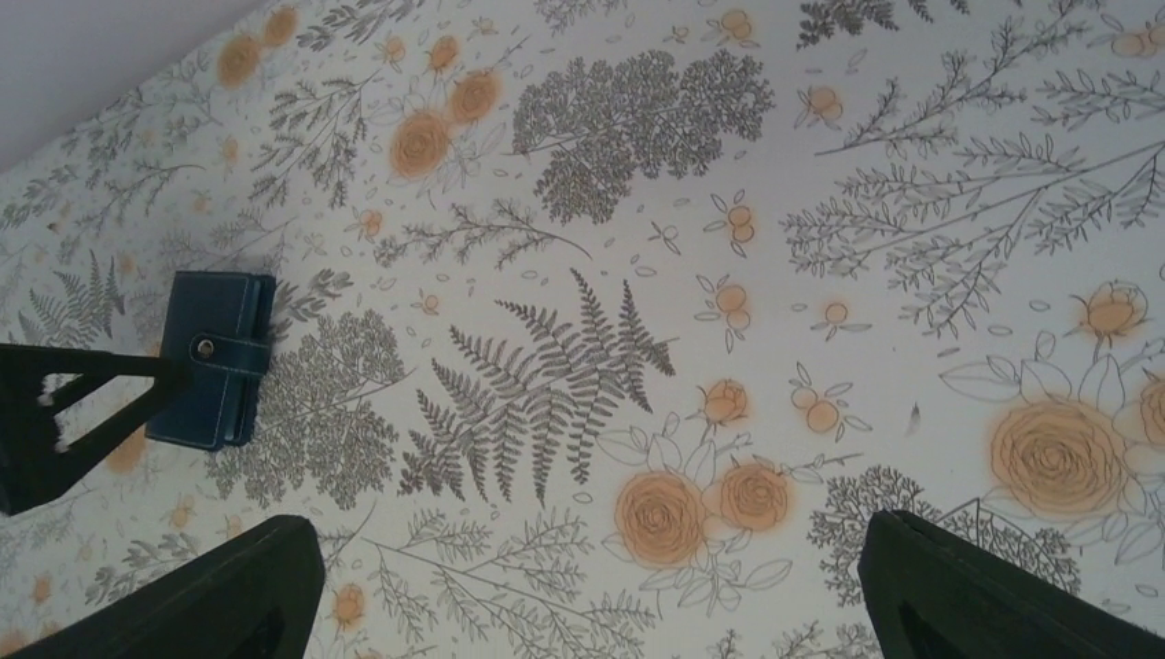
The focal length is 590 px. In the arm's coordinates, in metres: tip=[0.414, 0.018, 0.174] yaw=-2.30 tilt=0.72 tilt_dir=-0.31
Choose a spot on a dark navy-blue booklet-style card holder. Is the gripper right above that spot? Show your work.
Dark navy-blue booklet-style card holder: at (220, 301)
Where the gripper would land: (737, 490)
Offset right in the picture ≈ -0.287 m
Offset up in the picture ≈ 0.105 m
Picture right, in the arm's axes = (cos(yaw), sin(yaw)) = (cos(-2.30), sin(-2.30)) = (-0.666, -0.746)
Picture up, in the arm's axes = (-sin(yaw), cos(yaw)) = (0.746, -0.666)
Move = offset right × picture right + offset up × picture up = -0.287 × (-0.666, -0.746) + 0.105 × (0.746, -0.666) = (0.269, 0.144) m
Target = tip + move = (0.414, 0.018) + (0.269, 0.144) = (0.683, 0.162) m
Distance to move = √(0.269² + 0.144²) = 0.305 m
Lined up (within 0.02 m)? 0.305 ≥ 0.02, so no
